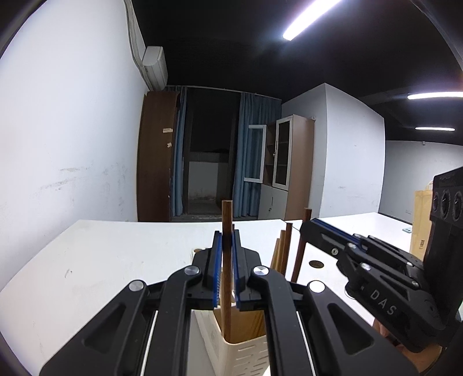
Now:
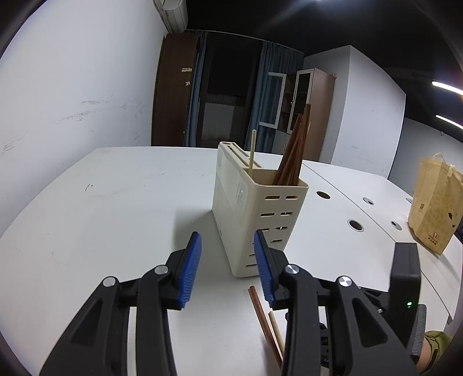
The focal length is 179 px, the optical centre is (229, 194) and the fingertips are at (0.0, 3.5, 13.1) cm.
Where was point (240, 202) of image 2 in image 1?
[213, 345]
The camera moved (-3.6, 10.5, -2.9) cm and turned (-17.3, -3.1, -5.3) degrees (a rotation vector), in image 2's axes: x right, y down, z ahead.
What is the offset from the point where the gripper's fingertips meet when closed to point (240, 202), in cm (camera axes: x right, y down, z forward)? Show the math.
Same point in image 1: (213, 345)
Lens distortion: too large to triangulate
Estimated depth: about 22.6 cm
Right of the camera = (x - centre x) * depth / focal length = (240 - 229) * 22.6 / 179 = 1.4 cm
Down from the camera = (y - centre y) * depth / focal length = (202 - 194) * 22.6 / 179 = 1.0 cm
Offset = (right, down, depth) - fingertips = (1.4, 1.0, 22.6) - (0.0, 3.5, 13.1) = (1.4, -2.5, 9.5) cm
Is that point where the fingertips would close? no
